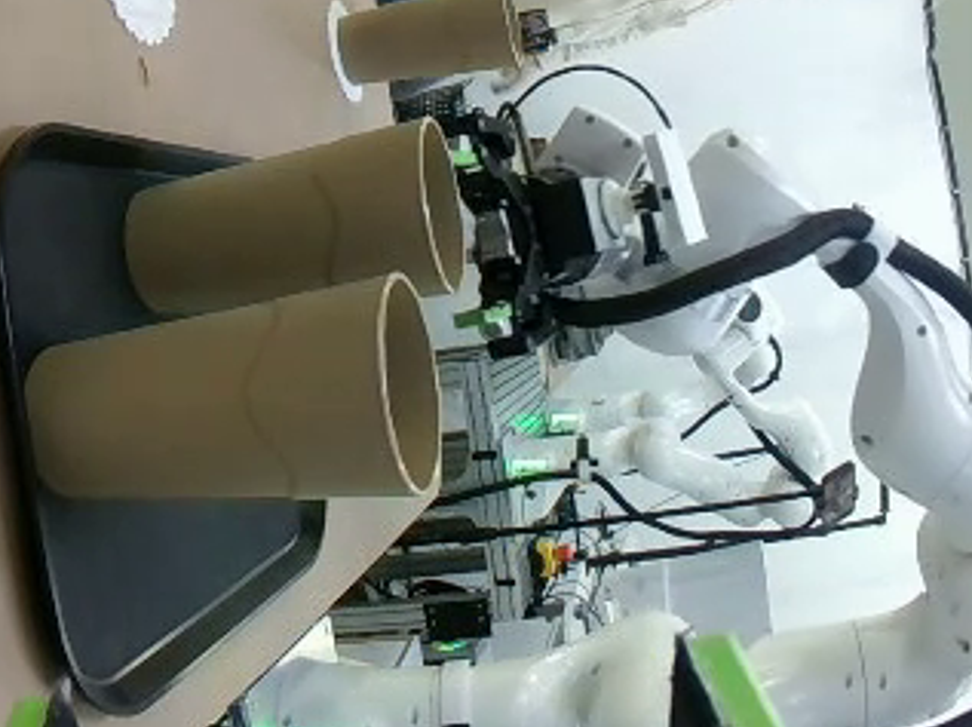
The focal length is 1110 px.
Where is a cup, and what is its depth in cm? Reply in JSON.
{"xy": [305, 394], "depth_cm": 38.3}
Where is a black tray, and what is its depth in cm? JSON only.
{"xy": [142, 584], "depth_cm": 50.8}
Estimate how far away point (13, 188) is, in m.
0.448
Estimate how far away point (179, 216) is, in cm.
52.7
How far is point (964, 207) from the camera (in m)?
3.694
